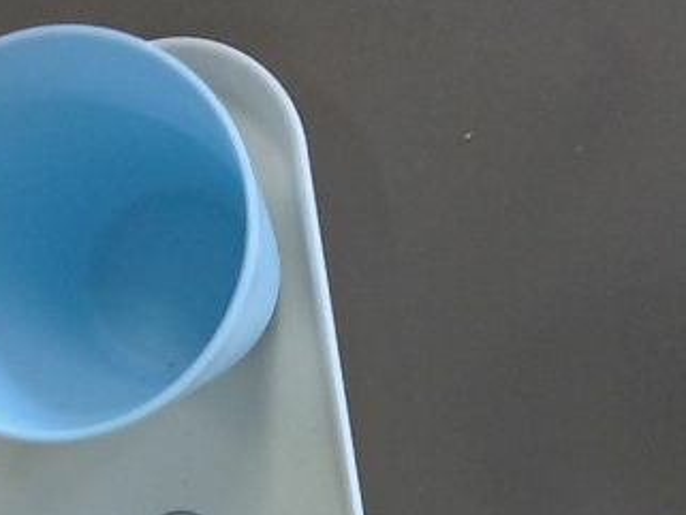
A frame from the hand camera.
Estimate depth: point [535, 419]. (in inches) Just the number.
9.7
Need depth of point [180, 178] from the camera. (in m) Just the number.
0.253
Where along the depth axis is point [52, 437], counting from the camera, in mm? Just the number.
173
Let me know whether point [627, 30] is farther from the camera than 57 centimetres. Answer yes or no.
No.
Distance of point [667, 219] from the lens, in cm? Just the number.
25.0
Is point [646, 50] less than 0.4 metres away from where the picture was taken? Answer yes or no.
Yes.
